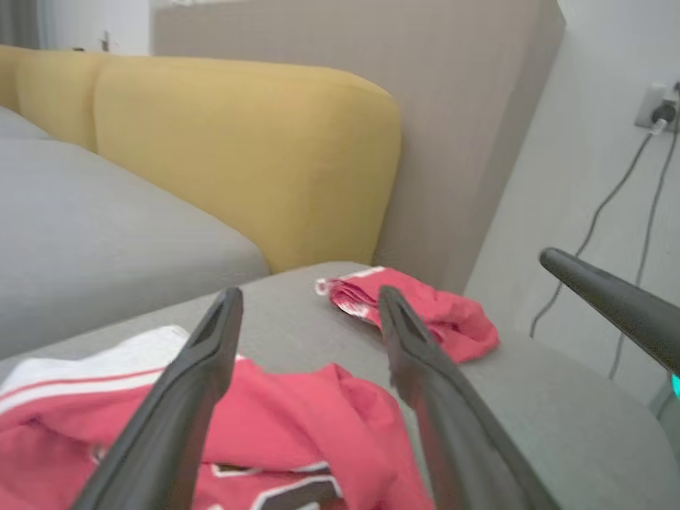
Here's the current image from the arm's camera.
Operator: Which is further off, the spot at pixel (263, 198) or the garment located at (293, 410)?
Robot: the spot at pixel (263, 198)
Operator: How far are the yellow sofa backrest located at (251, 149) and the spot at pixel (593, 146) from each other? (Unit: centimetres)
Robot: roughly 79.8 cm
Operator: The yellow sofa backrest located at (251, 149) closer than 100 cm to the lens?
Robot: yes
Operator: As seen in the photo, which lies farther from the camera: the spot at pixel (6, 235) or the spot at pixel (593, 146)?
Robot: the spot at pixel (593, 146)
